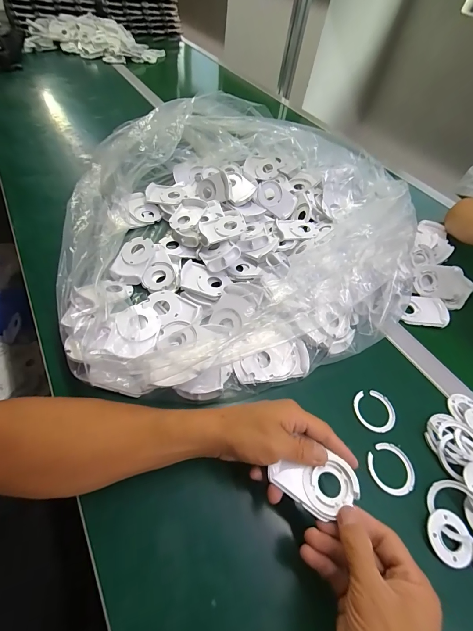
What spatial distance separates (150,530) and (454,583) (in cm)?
29.4

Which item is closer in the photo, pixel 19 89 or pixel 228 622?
pixel 228 622

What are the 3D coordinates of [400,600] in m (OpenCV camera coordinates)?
(0.119, 0.201, 0.255)

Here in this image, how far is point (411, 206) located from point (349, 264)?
201 mm

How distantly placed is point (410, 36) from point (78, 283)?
186.2 cm

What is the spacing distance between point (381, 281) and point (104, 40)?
58.96 inches

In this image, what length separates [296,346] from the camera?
421 millimetres

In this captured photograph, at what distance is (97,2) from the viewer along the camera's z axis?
1.26 metres

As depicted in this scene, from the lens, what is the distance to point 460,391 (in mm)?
442

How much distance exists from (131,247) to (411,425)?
1.573ft

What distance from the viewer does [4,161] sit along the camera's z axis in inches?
24.39

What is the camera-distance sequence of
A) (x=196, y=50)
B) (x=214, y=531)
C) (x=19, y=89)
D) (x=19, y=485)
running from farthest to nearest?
(x=196, y=50)
(x=19, y=89)
(x=214, y=531)
(x=19, y=485)

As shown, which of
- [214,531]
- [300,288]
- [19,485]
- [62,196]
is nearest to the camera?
[19,485]

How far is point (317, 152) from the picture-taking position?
556mm

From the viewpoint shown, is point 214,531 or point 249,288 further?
point 249,288

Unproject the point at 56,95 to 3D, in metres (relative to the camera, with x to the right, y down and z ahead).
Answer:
(-0.560, -0.694, 0.856)

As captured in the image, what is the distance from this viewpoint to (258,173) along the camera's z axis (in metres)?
0.66

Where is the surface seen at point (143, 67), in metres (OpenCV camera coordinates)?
(-0.388, -1.046, 1.139)

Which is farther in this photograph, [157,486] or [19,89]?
[19,89]

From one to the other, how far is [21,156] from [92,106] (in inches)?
16.14

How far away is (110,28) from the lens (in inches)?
43.74

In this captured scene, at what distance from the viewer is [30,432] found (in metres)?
0.29

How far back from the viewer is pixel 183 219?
0.55 meters
